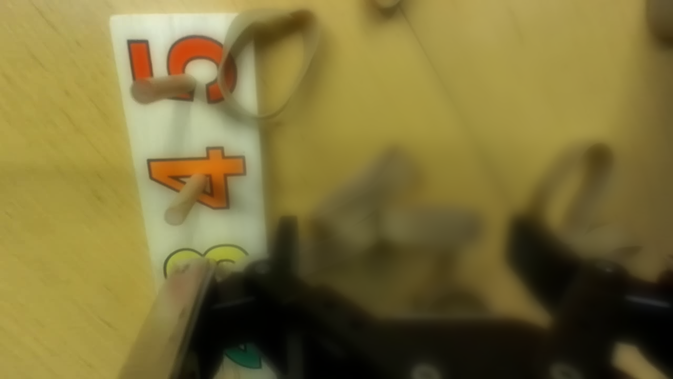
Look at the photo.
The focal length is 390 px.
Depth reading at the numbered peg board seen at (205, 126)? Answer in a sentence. I'd estimate 6.3 inches.
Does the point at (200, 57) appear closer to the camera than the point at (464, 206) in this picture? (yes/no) Yes.
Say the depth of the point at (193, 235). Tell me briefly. Looks like 6.9 inches.
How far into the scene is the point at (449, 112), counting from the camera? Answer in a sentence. That's 7.1 inches.
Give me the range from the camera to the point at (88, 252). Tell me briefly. 7.3 inches from the camera.
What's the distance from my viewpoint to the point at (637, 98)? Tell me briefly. 7.3 inches.
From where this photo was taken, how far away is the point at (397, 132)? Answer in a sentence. It's about 7.1 inches away.
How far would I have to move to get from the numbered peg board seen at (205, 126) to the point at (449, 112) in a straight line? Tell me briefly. Roughly 4.3 inches.
